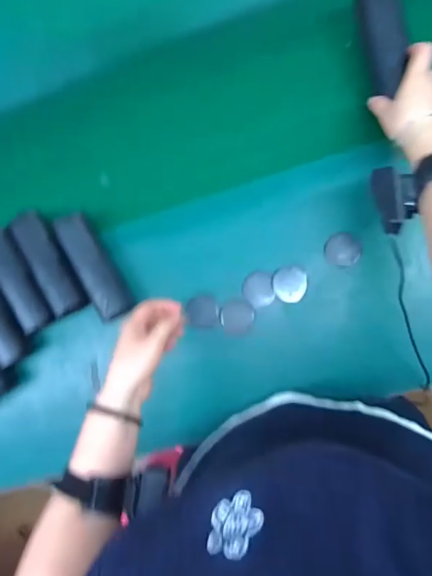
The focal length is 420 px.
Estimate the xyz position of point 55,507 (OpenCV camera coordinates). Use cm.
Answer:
(-15.1, 20.6, 39.4)

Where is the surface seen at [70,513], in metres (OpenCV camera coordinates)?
(-0.135, 0.209, 0.390)

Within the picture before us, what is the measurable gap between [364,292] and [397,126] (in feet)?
0.76

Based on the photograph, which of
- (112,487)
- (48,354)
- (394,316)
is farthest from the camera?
(48,354)

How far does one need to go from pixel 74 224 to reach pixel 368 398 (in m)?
0.49

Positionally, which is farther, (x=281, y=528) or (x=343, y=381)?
(x=343, y=381)

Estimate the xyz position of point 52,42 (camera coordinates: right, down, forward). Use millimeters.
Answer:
(-378, -567, 970)

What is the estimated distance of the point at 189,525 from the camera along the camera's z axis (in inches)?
10.46

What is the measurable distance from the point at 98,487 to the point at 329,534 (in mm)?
259

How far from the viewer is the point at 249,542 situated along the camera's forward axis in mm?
241

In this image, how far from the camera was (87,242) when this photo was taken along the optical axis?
0.61 meters

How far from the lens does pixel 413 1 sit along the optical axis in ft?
2.64

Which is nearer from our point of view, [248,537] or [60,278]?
[248,537]

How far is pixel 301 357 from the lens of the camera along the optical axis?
60.6 cm

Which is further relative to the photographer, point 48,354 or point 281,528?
point 48,354

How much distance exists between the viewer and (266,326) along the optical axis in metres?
0.61

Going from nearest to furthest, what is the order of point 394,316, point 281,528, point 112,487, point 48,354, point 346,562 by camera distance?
point 346,562 → point 281,528 → point 112,487 → point 394,316 → point 48,354

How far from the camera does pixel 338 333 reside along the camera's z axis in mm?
602

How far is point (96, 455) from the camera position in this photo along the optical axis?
0.42m

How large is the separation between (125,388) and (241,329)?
9.19 inches

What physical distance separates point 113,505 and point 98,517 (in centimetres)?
1.7

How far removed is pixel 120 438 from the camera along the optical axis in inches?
17.01

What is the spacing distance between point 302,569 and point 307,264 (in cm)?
43.5
